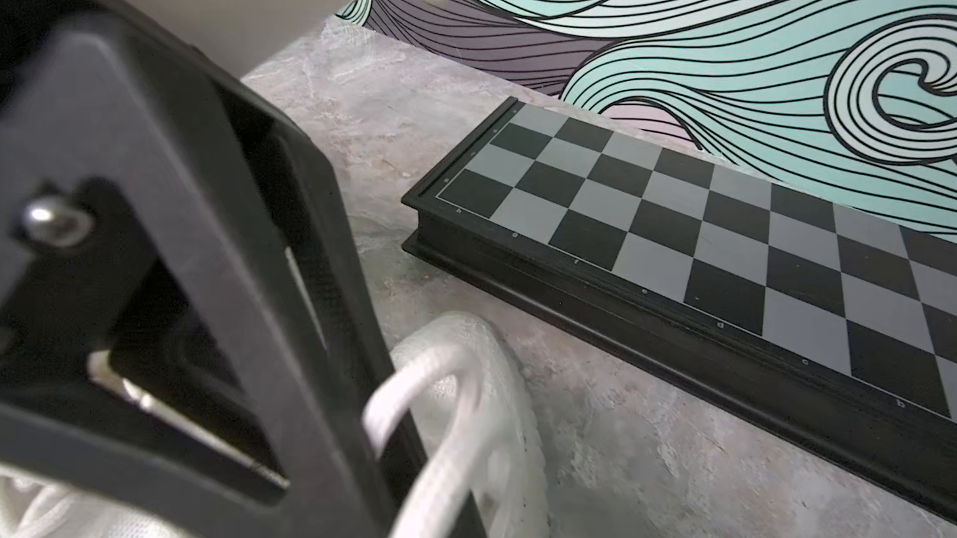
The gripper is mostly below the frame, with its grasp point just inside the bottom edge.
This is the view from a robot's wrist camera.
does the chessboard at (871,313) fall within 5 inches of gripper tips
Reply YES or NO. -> NO
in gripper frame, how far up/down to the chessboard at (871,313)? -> down by 1.1 inches
